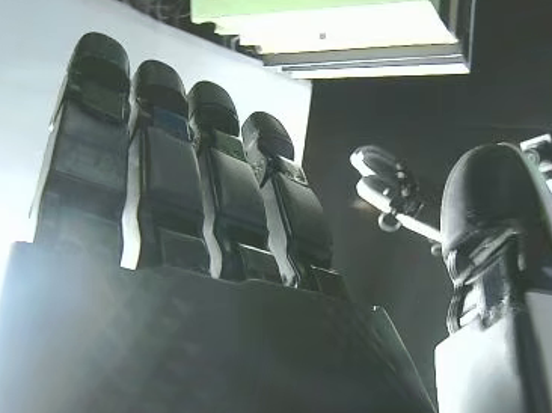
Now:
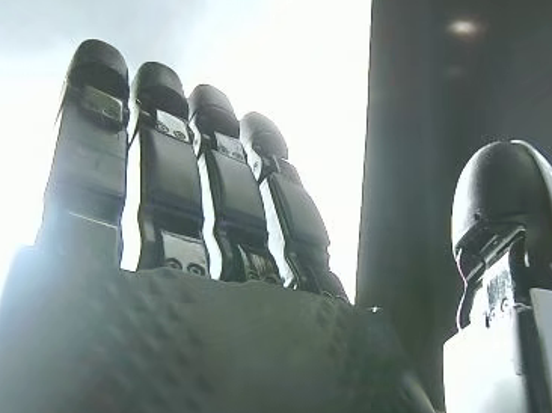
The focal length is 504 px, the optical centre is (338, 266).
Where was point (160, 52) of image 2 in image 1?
hidden
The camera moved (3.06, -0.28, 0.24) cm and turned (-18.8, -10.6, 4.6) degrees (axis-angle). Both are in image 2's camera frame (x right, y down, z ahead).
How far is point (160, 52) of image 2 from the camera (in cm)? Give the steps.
Same point in image 1: hidden, so can't triangulate
Depth by eye ~ 45.1 cm
